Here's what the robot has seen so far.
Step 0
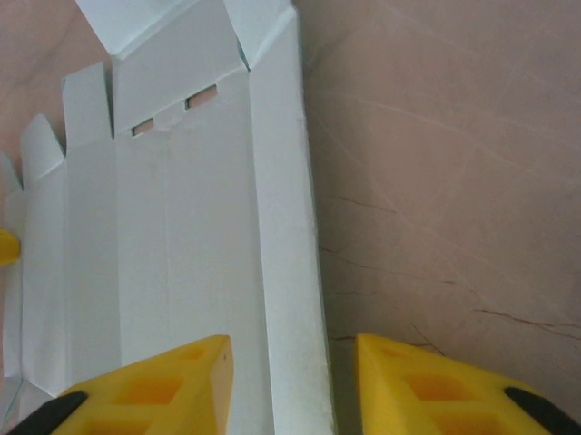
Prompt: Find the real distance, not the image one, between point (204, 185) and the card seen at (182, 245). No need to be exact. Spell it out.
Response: Three centimetres.

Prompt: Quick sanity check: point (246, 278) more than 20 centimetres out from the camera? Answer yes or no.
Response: No.

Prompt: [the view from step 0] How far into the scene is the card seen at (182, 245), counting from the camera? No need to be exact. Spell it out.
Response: Sixteen centimetres.

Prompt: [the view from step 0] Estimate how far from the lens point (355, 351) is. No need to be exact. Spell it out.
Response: Eleven centimetres.

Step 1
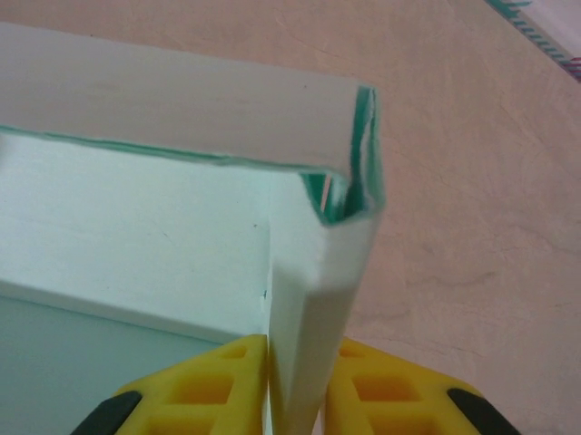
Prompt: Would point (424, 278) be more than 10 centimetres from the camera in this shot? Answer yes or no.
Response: Yes.

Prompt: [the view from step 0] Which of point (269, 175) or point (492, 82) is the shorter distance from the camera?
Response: Point (492, 82).

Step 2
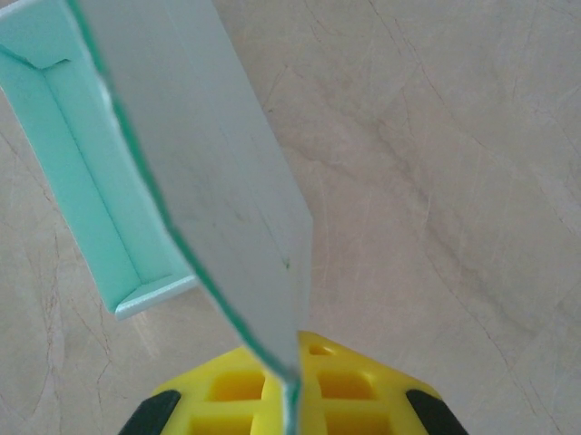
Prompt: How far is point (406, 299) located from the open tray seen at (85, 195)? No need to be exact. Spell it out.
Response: Nineteen centimetres.

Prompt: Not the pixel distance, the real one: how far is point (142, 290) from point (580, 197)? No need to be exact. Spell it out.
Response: Twenty-five centimetres.

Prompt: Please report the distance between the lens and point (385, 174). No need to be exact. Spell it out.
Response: Twenty centimetres.

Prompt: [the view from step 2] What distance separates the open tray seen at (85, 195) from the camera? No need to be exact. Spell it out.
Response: Nineteen centimetres.

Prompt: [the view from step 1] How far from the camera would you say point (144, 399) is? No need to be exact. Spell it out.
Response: Six centimetres.

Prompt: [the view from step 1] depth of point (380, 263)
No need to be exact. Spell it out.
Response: Twenty-seven centimetres.

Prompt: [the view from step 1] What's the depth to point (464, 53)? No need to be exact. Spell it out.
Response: Thirty-two centimetres.

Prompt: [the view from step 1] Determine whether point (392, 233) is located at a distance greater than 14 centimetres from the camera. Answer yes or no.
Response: Yes.

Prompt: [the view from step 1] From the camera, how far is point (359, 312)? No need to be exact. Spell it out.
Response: Twenty-six centimetres.

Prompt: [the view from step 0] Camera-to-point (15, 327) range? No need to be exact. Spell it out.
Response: Twenty-seven centimetres.

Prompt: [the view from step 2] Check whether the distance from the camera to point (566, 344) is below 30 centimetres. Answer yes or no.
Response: Yes.

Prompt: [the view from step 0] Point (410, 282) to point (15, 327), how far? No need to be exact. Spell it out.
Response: Thirty-one centimetres.

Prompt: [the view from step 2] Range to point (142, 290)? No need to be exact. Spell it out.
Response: Eighteen centimetres.

